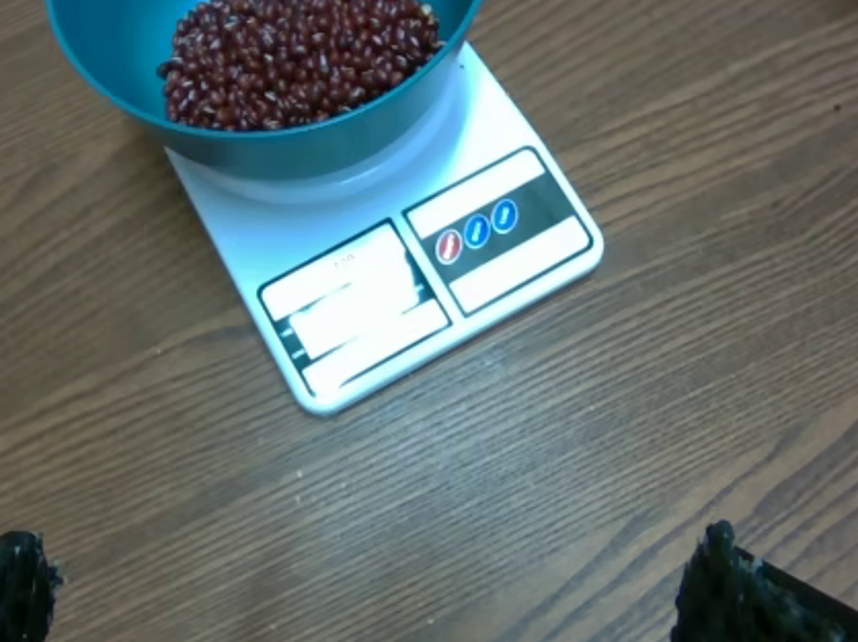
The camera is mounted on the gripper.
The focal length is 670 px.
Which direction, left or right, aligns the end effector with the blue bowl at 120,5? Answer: Left, I think.
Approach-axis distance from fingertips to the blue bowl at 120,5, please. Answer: About 24.3 cm along the axis.
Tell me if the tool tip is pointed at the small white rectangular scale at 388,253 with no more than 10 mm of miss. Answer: No.
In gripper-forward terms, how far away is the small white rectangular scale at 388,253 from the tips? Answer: 20.8 cm along the approach axis.
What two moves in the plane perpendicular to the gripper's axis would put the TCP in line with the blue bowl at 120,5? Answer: The in-plane displacement from the gripper axis to the blue bowl at 120,5 amounts to 10.9 cm to the left and 7.5 cm up.
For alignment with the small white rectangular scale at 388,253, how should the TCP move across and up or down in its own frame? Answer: You'd move 0.6 cm to the right and 2.4 cm down.
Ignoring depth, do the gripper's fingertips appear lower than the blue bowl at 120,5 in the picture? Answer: Yes.
